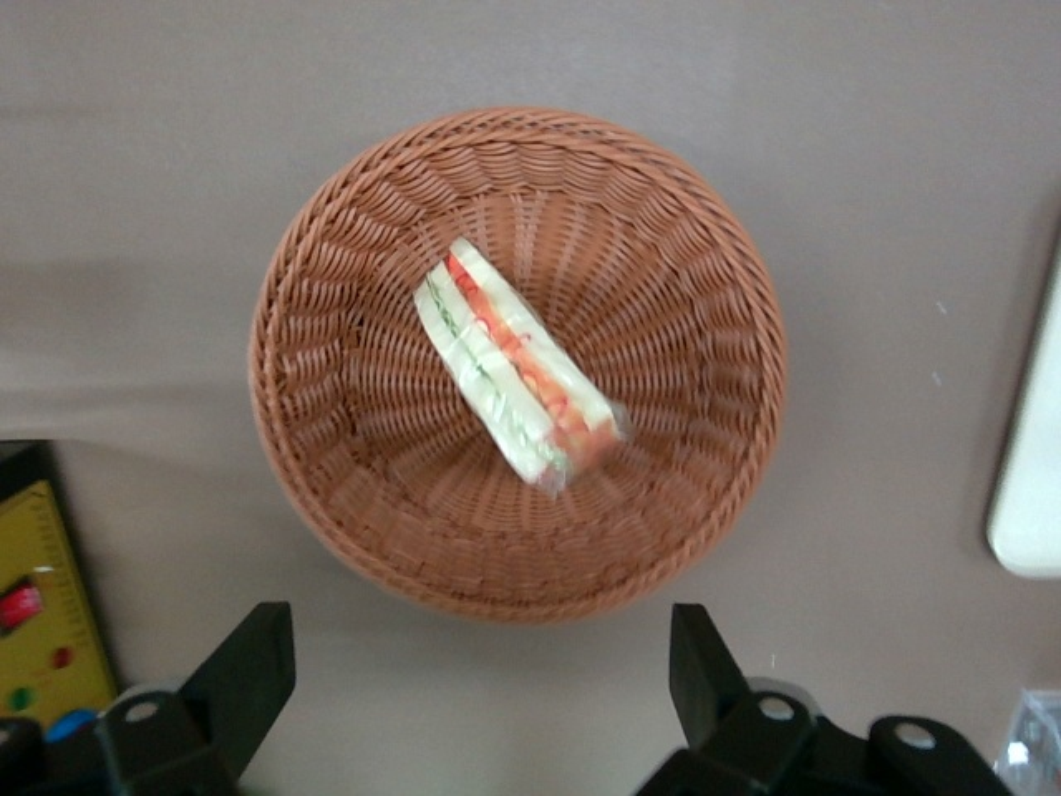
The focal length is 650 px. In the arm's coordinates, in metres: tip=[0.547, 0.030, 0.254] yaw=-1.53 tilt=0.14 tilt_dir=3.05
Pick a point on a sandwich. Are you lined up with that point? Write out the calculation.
Sandwich: at (518, 368)
Where the gripper would land: (510, 438)
Gap right in the picture ≈ 0.003 m
Gap up in the picture ≈ 0.026 m
Picture right, in the arm's axes = (cos(yaw), sin(yaw)) = (cos(-1.53), sin(-1.53)) = (0.041, -0.999)
Picture up, in the arm's axes = (-sin(yaw), cos(yaw)) = (0.999, 0.041)
Move = gap right × picture right + gap up × picture up = 0.003 × (0.041, -0.999) + 0.026 × (0.999, 0.041) = (0.026, -0.002) m
Target = tip + move = (0.547, 0.030) + (0.026, -0.002) = (0.573, 0.028) m
Distance to move = √(0.026² + (-0.002)²) = 0.026 m
Lined up (within 0.02 m)? 0.026 ≥ 0.02, so no
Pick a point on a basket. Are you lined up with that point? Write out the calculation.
Basket: at (357, 546)
Where the gripper would land: (510, 438)
Gap right in the picture ≈ -0.098 m
Gap up in the picture ≈ -0.096 m
Picture right, in the arm's axes = (cos(yaw), sin(yaw)) = (cos(-1.53), sin(-1.53)) = (0.041, -0.999)
Picture up, in the arm's axes = (-sin(yaw), cos(yaw)) = (0.999, 0.041)
Move = gap right × picture right + gap up × picture up = -0.098 × (0.041, -0.999) + (-0.096) × (0.999, 0.041) = (-0.100, 0.094) m
Target = tip + move = (0.547, 0.030) + (-0.100, 0.094) = (0.447, 0.124) m
Distance to move = √((-0.100)² + 0.094²) = 0.137 m
Lined up (within 0.02 m)? 0.137 ≥ 0.02, so no
